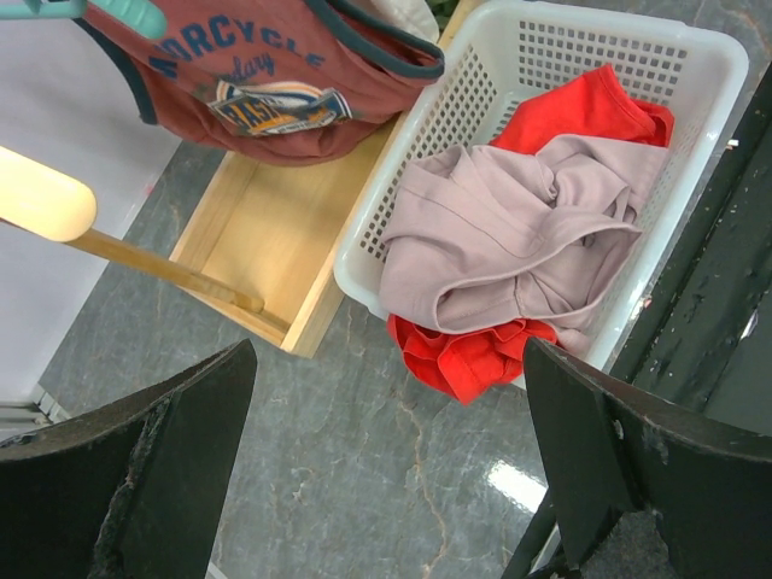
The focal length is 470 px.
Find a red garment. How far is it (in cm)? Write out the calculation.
Pixel: (462, 364)
Endpoints: (469, 402), (472, 332)
Size in pixels = √((472 − 469)² + (402 − 332)²) = 70 px
True size ≈ 5.6 cm
Depth = focal length × true size ÷ size in pixels = 470 × 5.6 ÷ 70 = 37.6 cm
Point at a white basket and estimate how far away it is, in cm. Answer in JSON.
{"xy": [513, 51], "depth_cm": 51.6}
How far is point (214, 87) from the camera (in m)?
0.481
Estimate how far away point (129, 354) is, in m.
0.679
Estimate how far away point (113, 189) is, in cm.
71.6
